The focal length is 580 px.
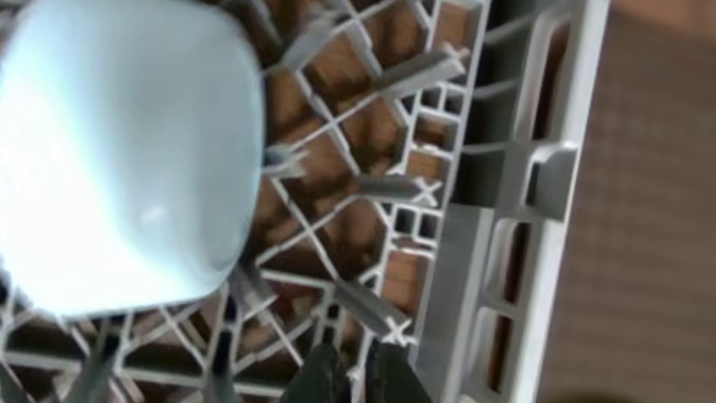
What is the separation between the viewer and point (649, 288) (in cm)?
36.1

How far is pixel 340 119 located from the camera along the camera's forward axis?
0.284 m

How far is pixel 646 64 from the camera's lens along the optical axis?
358mm

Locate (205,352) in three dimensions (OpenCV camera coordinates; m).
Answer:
(-0.073, 0.072, 0.278)

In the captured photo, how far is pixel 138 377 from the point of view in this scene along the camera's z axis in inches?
10.56

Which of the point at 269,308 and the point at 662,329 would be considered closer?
the point at 269,308

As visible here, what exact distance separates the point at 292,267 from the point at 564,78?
0.508 ft

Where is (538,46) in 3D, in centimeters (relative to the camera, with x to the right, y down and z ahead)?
(8.3, -7.2, 26.3)

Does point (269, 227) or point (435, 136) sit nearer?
point (269, 227)

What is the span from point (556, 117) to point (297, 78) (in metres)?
0.125

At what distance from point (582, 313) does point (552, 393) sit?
50 millimetres

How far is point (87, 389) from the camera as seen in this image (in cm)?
25.2

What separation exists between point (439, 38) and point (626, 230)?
168mm

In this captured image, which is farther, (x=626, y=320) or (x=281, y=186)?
(x=626, y=320)

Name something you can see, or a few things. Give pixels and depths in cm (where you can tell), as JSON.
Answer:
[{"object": "light blue bowl", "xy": [124, 145]}, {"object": "grey dish rack", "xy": [540, 191], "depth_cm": 24.5}]

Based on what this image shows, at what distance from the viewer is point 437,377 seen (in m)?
0.283

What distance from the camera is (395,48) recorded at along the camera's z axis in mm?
305

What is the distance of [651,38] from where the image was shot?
0.359 m
